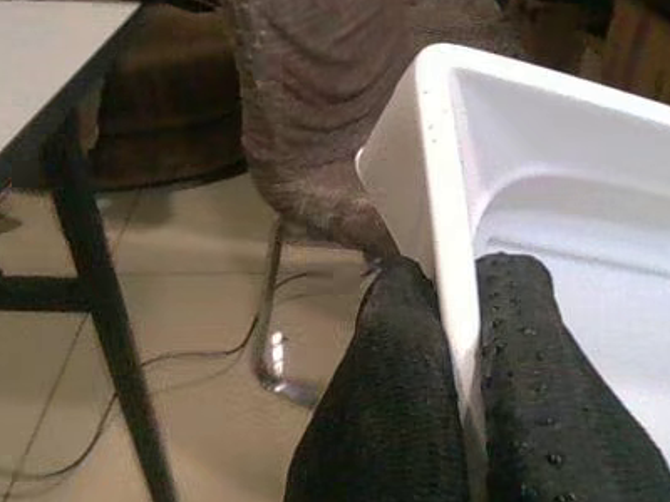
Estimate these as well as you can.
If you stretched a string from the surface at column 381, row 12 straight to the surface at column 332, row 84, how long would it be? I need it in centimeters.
16.4 centimeters
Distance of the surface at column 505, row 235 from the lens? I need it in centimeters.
12.8 centimeters
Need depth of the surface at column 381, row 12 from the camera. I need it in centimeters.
99.6 centimeters
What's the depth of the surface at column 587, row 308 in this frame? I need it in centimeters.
12.9 centimeters
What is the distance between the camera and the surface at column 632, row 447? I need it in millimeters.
59 millimeters
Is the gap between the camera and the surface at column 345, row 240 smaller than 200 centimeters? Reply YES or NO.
YES
